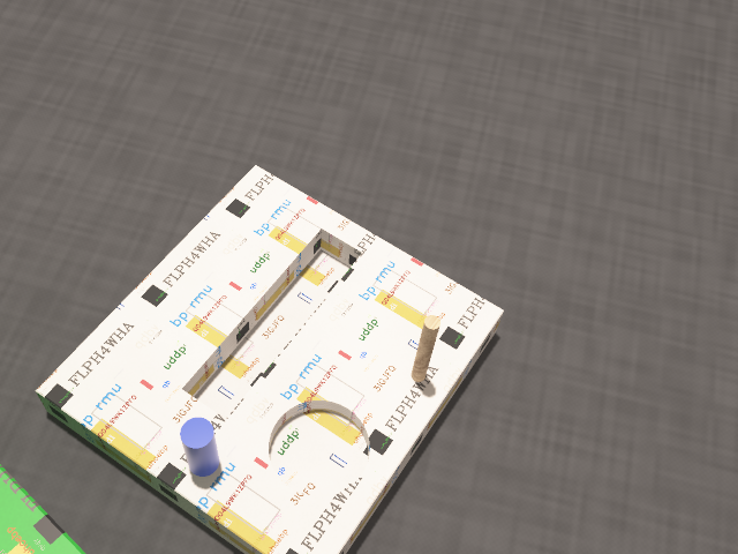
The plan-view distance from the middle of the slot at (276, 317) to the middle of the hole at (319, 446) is 58 millimetres.
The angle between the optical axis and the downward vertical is 32°.
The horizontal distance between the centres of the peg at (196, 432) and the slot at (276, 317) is 65 millimetres.
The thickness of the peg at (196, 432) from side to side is 11 millimetres.
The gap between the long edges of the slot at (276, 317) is 21 millimetres.
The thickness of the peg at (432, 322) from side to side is 6 millimetres.
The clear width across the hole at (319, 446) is 38 millimetres.
